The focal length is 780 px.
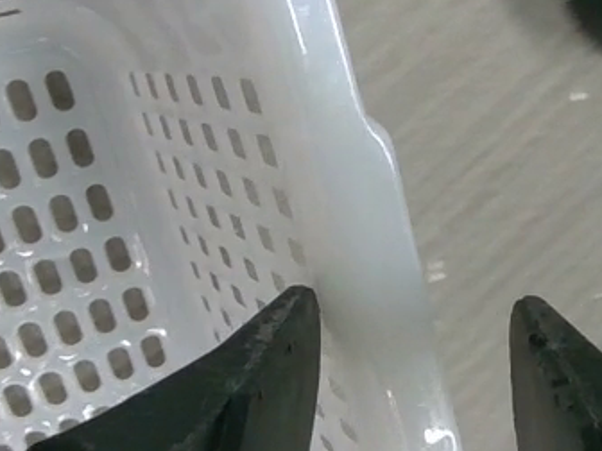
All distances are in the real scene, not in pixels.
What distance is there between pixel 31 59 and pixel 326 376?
0.12 m

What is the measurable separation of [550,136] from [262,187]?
0.14 meters

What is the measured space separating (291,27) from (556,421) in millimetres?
73

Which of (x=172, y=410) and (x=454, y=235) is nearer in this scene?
(x=172, y=410)

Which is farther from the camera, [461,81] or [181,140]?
[461,81]

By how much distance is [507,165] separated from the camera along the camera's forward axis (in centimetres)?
25.8

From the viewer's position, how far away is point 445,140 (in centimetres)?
25.0

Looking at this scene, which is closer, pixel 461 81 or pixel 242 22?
pixel 242 22

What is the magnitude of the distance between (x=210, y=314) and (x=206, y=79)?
3.26 inches

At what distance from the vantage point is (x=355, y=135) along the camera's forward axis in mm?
131

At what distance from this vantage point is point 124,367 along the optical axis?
0.24m

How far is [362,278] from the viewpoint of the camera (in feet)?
0.45

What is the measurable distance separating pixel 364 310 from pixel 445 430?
2.9 centimetres

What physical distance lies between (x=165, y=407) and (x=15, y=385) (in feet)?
0.50

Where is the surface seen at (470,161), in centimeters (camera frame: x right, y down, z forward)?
(5.7, -2.1, 25.4)

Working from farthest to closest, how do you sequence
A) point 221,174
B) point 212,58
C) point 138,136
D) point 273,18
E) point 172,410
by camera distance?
point 138,136
point 221,174
point 212,58
point 273,18
point 172,410

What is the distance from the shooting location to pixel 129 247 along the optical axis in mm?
228

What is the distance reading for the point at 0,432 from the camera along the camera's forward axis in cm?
22.8

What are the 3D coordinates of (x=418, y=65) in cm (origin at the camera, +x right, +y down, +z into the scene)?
(3.7, -5.1, 24.1)

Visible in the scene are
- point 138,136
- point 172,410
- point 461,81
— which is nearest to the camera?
point 172,410

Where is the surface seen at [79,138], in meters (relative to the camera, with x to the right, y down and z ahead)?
(-0.058, -0.023, 0.217)

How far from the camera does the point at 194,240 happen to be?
204mm

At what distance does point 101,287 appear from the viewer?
0.23m
